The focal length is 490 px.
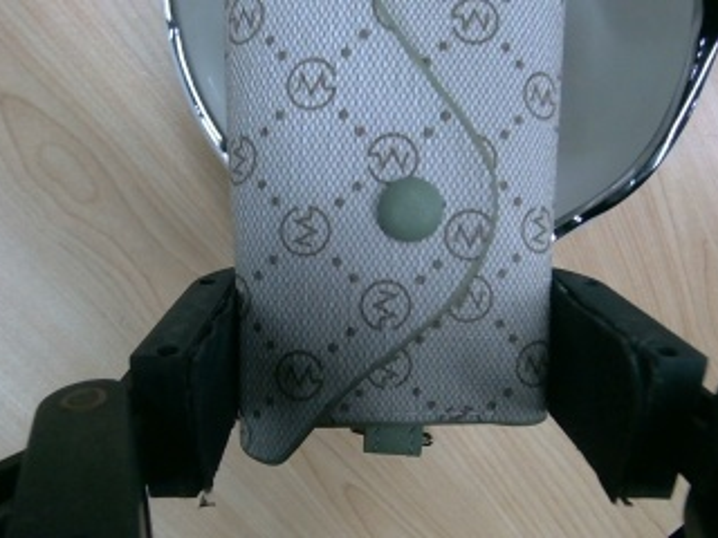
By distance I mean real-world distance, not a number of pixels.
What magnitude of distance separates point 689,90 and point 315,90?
0.293 feet

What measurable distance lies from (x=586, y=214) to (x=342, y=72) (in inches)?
3.05

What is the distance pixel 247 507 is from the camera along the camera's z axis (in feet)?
0.740

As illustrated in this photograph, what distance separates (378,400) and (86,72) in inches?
6.34

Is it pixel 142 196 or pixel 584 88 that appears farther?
pixel 142 196

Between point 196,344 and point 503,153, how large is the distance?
5.7cm

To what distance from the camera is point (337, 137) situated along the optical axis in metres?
0.079

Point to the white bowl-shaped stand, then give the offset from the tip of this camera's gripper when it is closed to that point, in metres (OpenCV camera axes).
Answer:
[651,124], offset (0.063, -0.041, 0.004)

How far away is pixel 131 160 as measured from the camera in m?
0.181

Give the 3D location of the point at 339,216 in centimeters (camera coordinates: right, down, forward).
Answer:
(-0.3, -0.9, 8.1)

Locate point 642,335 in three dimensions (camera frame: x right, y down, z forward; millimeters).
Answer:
(41, 9, 70)

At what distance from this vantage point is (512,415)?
8.6 cm

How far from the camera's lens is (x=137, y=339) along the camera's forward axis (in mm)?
195

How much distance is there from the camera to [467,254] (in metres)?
0.082

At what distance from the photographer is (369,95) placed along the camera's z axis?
7.9 cm

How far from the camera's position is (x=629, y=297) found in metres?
0.255

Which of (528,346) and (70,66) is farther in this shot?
(70,66)

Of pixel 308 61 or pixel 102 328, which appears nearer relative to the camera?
pixel 308 61

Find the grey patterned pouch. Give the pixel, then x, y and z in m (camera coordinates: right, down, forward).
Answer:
(393, 225), at (0.006, -0.007, 0.080)
